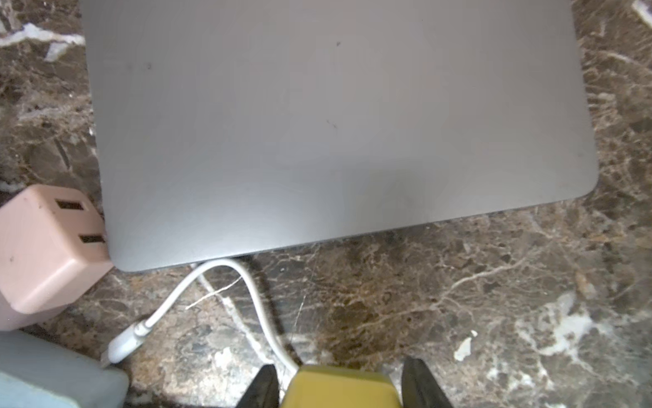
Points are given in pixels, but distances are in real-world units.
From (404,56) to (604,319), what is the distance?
5.56 inches

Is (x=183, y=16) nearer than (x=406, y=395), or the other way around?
(x=406, y=395)

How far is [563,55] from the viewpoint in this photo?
0.373ft

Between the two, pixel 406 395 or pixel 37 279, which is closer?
pixel 406 395

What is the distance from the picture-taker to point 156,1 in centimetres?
13.4

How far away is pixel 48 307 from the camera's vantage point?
12.8 centimetres

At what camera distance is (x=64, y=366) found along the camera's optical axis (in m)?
0.130

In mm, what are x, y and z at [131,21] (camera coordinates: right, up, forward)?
(-87, 76, 134)

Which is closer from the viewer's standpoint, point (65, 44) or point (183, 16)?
point (183, 16)

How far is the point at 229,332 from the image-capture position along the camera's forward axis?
0.135 metres

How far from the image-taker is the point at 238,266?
0.130 meters

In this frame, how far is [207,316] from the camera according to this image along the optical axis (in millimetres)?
137

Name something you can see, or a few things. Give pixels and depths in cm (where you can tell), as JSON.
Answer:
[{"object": "marble table", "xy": [505, 314], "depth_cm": 12.2}, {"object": "closed dark grey laptop", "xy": [332, 111], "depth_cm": 12.3}, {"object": "thin white cable", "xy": [254, 297]}, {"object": "pale blue power strip", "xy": [21, 401], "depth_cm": 11.6}, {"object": "pink adapter", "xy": [30, 254], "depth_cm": 11.9}]

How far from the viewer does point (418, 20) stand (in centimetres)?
12.1

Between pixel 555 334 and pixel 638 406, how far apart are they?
4.6 cm

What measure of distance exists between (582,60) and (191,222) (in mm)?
191

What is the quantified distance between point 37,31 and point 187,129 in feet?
0.340

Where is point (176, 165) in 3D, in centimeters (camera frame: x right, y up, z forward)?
(-6.6, 1.6, 12.9)
